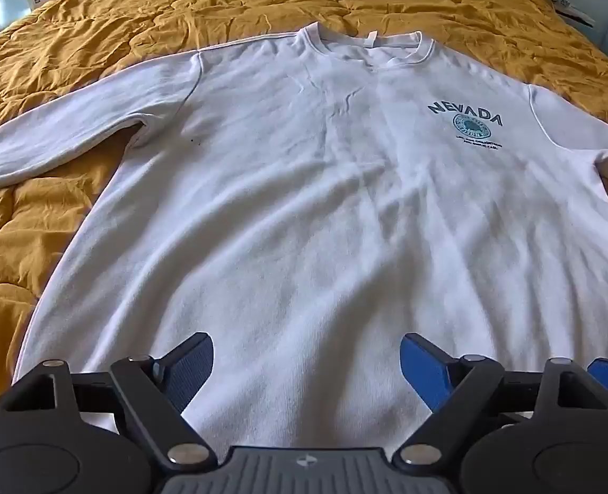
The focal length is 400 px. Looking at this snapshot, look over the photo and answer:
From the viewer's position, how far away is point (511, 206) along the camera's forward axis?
30.2cm

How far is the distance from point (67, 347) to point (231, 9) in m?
0.63

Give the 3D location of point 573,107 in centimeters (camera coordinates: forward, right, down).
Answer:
(42.8, 37.2, -19.1)

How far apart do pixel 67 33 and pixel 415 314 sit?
745 mm

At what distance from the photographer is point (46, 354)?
19.1 centimetres

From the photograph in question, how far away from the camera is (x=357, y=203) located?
0.30 meters

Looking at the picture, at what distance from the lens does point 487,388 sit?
76mm

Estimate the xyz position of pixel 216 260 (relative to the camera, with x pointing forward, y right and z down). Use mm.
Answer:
(249, -56, 9)

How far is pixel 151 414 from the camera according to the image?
0.07 metres

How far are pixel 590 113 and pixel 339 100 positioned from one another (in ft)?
1.33

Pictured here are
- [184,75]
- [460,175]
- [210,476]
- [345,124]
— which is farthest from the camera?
[184,75]

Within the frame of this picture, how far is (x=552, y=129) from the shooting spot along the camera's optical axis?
39.5 centimetres

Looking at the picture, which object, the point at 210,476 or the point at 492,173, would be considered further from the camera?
the point at 492,173

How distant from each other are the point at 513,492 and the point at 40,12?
106.1 cm

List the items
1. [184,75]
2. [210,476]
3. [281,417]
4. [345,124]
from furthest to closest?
1. [184,75]
2. [345,124]
3. [281,417]
4. [210,476]

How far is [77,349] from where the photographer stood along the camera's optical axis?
7.82 inches

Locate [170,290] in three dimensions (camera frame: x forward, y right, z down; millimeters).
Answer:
(229, -80, 26)

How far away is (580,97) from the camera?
1.607ft

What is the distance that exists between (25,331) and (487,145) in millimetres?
424

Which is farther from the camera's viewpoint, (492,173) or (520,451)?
(492,173)

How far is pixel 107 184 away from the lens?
311mm

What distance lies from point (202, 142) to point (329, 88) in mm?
165

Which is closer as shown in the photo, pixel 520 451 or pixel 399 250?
pixel 520 451
